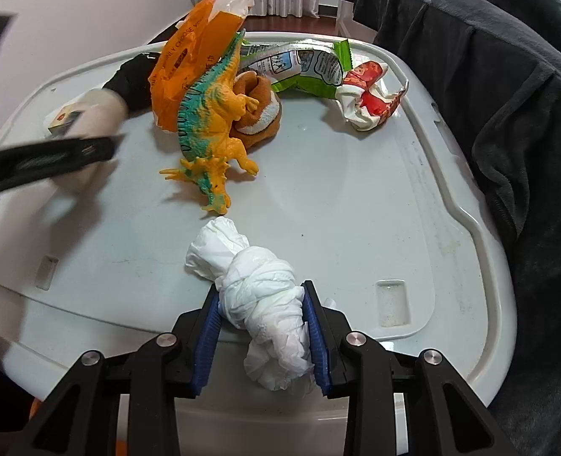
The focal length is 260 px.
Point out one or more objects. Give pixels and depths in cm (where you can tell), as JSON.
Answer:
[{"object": "red-and-white crumpled wrapper", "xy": [366, 100], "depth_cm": 18.2}, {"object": "knotted white tissue wad", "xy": [260, 298], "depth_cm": 9.9}, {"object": "green snack wrapper", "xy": [302, 66], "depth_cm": 17.8}, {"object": "dark garment", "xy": [514, 104]}]

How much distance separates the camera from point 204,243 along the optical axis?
0.388 ft

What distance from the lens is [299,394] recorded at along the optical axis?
0.342 ft

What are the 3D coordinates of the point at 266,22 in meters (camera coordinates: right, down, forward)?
(-0.067, -1.390, 1.352)

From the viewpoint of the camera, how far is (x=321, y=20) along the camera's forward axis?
1.415 meters

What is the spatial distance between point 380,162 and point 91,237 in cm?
21.8

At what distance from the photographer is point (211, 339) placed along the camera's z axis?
89mm

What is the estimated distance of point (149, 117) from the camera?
0.685 ft

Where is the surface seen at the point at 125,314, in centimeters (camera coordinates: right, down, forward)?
(-8.6, 4.9, 12.1)

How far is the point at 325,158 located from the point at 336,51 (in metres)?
0.106

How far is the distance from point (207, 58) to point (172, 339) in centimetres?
15.1

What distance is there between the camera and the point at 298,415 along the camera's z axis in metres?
0.101

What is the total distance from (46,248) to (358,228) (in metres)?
0.225

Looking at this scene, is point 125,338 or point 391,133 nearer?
point 125,338

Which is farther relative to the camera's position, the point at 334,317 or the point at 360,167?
the point at 360,167

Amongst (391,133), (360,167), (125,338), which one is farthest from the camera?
(391,133)

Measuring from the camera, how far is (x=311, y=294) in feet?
0.335

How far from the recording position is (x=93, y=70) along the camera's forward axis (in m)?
0.287
